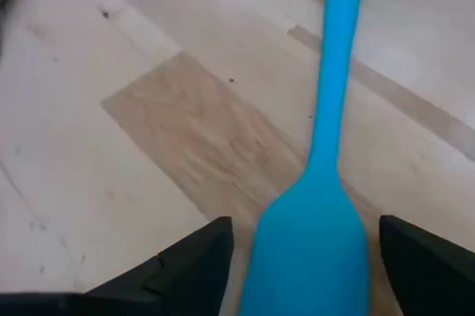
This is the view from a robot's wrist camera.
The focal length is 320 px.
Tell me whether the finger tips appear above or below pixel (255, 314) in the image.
above
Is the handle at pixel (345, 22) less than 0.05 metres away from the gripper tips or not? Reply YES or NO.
NO
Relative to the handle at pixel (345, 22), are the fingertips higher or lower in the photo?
lower
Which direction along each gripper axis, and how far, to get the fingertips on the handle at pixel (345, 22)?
0.022 metres right, 0.073 metres up and 0.070 metres forward
